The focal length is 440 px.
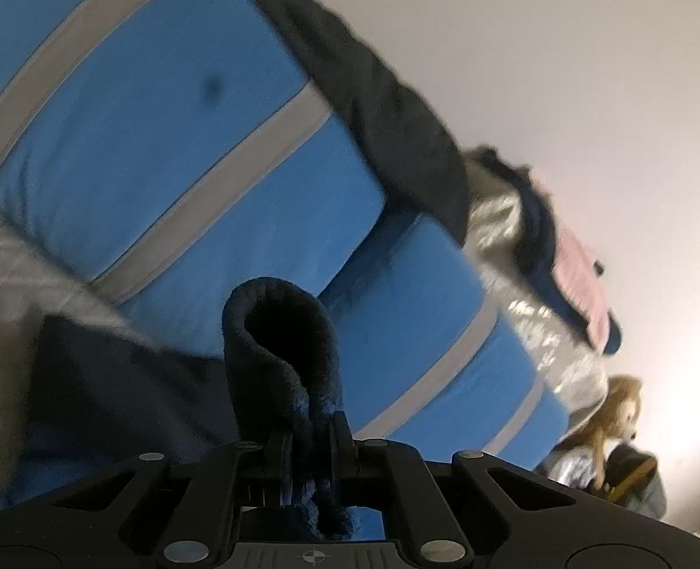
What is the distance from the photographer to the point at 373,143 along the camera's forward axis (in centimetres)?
45.0

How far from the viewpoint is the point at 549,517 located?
6.2 centimetres

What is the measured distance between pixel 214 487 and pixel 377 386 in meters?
0.477

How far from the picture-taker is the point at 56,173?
11.75 inches

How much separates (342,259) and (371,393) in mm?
179

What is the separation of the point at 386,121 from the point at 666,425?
1.658 m

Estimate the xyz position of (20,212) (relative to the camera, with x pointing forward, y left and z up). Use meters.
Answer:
(0.305, 0.299, 0.075)

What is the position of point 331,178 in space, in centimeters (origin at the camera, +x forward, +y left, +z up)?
(43.6, 1.8, 11.0)

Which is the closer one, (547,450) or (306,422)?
(306,422)

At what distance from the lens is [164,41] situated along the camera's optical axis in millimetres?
296

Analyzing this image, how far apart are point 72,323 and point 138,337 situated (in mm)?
106

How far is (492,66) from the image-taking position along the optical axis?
670mm

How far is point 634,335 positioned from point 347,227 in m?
1.035

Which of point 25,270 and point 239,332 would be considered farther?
point 25,270

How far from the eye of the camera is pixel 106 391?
29.5 cm

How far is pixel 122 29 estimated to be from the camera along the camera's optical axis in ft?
0.897

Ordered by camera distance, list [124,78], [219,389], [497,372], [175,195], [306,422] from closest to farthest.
1. [306,422]
2. [124,78]
3. [175,195]
4. [219,389]
5. [497,372]

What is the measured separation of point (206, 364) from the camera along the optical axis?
1.409 ft

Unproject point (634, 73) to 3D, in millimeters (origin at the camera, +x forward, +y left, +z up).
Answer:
(663, -593, 446)

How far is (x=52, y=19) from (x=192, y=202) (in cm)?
21.8

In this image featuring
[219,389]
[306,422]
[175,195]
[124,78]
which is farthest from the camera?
[219,389]

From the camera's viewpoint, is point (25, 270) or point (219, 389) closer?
point (25, 270)

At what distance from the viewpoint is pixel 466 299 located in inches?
21.77
